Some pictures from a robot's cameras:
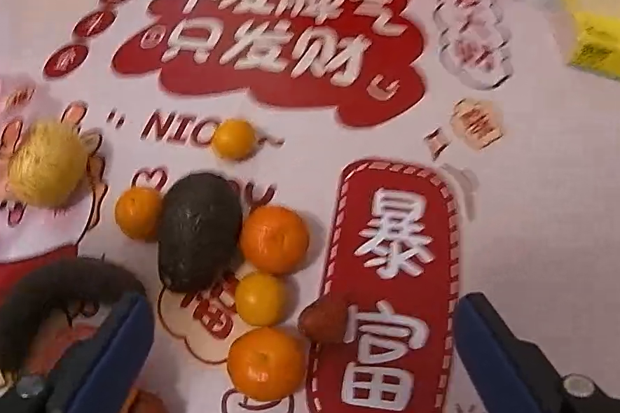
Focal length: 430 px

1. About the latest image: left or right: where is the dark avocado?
Left.
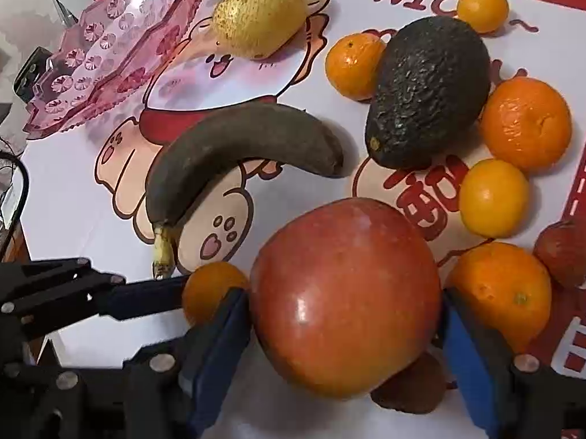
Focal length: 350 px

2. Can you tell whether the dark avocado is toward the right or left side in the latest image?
Right.
